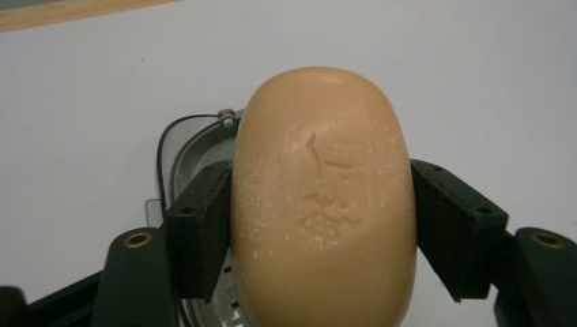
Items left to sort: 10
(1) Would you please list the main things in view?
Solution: Bar of soap, gripper fingers, metallic object, white surface
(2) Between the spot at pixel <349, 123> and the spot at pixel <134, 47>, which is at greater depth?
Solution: the spot at pixel <134, 47>
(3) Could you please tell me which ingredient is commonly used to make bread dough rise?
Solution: Yeast
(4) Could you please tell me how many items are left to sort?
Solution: There are 10 items left to sort.
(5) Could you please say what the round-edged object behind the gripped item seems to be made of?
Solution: It seems to be made of shiny grey metal.
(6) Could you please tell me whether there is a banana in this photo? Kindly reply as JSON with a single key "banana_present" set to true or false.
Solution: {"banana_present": false}
